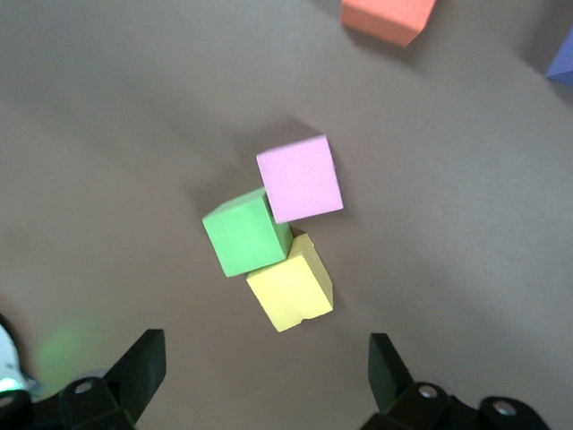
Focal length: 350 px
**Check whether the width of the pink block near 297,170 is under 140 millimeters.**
Yep.

